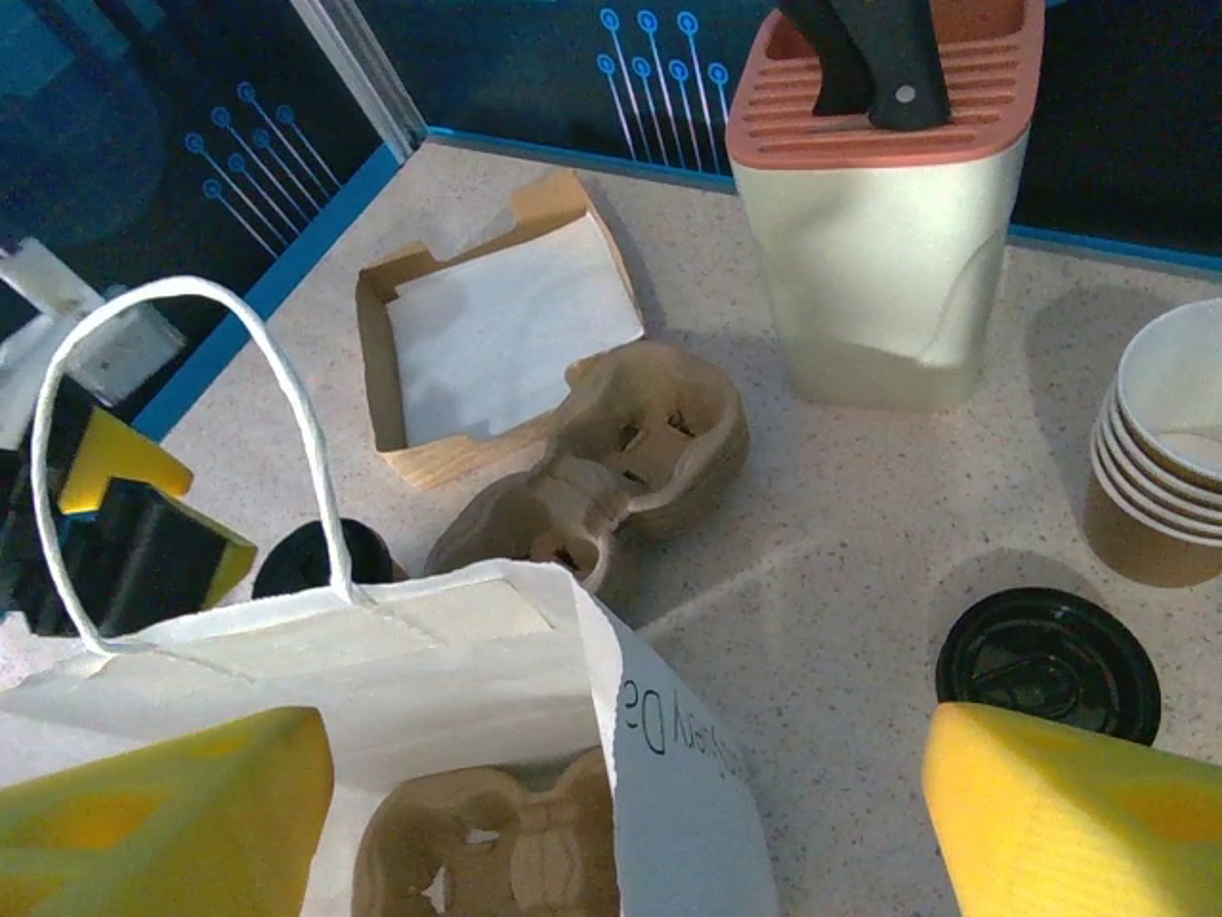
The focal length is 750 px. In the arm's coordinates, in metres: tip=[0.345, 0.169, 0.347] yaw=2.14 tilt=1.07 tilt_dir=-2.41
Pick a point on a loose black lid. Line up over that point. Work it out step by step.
Loose black lid: at (1047, 660)
Where the gripper would land: (820, 900)
Offset right in the picture ≈ 0.124 m
Offset up in the picture ≈ 0.096 m
Picture right, in the arm's axes = (cos(yaw), sin(yaw)) = (cos(2.14), sin(2.14)) = (-0.539, 0.842)
Picture up, in the arm's axes = (-sin(yaw), cos(yaw)) = (-0.842, -0.539)
Move = offset right · picture right + offset up · picture up = 0.124 · (-0.539, 0.842) + 0.096 · (-0.842, -0.539) = (-0.148, 0.053) m
New position = tip + move = (0.345, 0.169) + (-0.148, 0.053) = (0.197, 0.222) m
Distance to move = √((-0.148)² + 0.053²) = 0.157 m
Lined up before the move (within 0.02 m)? 0.157 ≥ 0.02, so no
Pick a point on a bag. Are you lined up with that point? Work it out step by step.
Bag: at (382, 669)
Where the gripper would land: (820, 900)
Offset right in the picture ≈ -0.125 m
Offset up in the picture ≈ 0.063 m
Picture right, in the arm's axes = (cos(yaw), sin(yaw)) = (cos(2.14), sin(2.14)) = (-0.539, 0.842)
Picture up, in the arm's axes = (-sin(yaw), cos(yaw)) = (-0.842, -0.539)
Move = offset right · picture right + offset up · picture up = -0.125 · (-0.539, 0.842) + 0.063 · (-0.842, -0.539) = (0.014, -0.139) m
New position = tip + move = (0.345, 0.169) + (0.014, -0.139) = (0.359, 0.030) m
Distance to move = √(0.014² + (-0.139)²) = 0.140 m
Lined up (within 0.02 m)? 0.140 ≥ 0.02, so no
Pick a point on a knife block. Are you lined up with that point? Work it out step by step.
Knife block: at (879, 211)
Where the gripper would land: (820, 900)
Offset right in the picture ≈ 0.079 m
Offset up in the picture ≈ 0.259 m
Picture right, in the arm's axes = (cos(yaw), sin(yaw)) = (cos(2.14), sin(2.14)) = (-0.539, 0.842)
Picture up, in the arm's axes = (-sin(yaw), cos(yaw)) = (-0.842, -0.539)
Move = offset right · picture right + offset up · picture up = 0.079 · (-0.539, 0.842) + 0.259 · (-0.842, -0.539) = (-0.261, -0.073) m
New position = tip + move = (0.345, 0.169) + (-0.261, -0.073) = (0.084, 0.096) m
Distance to move = √((-0.261)² + (-0.073)²) = 0.271 m
Lined up (within 0.02 m)? 0.271 ≥ 0.02, so no
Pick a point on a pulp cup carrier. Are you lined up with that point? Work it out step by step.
Pulp cup carrier: at (497, 851)
Where the gripper would land: (820, 900)
Offset right in the picture ≈ -0.168 m
Offset up in the picture ≈ 0.027 m
Picture right, in the arm's axes = (cos(yaw), sin(yaw)) = (cos(2.14), sin(2.14)) = (-0.539, 0.842)
Picture up, in the arm's axes = (-sin(yaw), cos(yaw)) = (-0.842, -0.539)
Move = offset right · picture right + offset up · picture up = -0.168 · (-0.539, 0.842) + 0.027 · (-0.842, -0.539) = (0.068, -0.156) m
New position = tip + move = (0.345, 0.169) + (0.068, -0.156) = (0.413, 0.013) m
Distance to move = √(0.068² + (-0.156)²) = 0.170 m
Lined up (within 0.02 m)? 0.170 ≥ 0.02, so no
